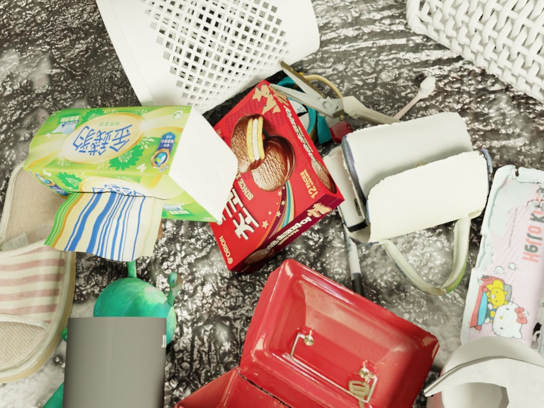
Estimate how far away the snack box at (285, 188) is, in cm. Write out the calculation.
Endpoints: (222, 117), (290, 242)
Physical size ≈ 15.0 cm
Apparent size = √((290 − 222)² + (242 − 117)²) = 142 px
Focal length ≈ 600 px
Distance from the camera = focal length × physical size ÷ apparent size = 600 × 15.0 ÷ 142 = 63.4 cm
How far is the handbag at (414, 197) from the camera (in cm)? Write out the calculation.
Endpoints: (434, 114), (434, 295)
Physical size ≈ 18.0 cm
Apparent size = 295 − 114 = 181 px
Distance from the camera = focal length × physical size ÷ apparent size = 600 × 18.0 ÷ 181 = 59.7 cm
